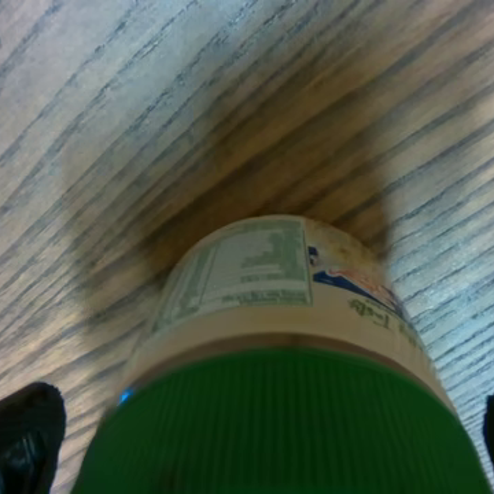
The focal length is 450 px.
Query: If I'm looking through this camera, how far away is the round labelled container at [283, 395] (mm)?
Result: It's about 65 millimeters away.
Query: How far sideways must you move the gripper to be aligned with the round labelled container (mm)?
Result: Should be 1 millimeter to the right.
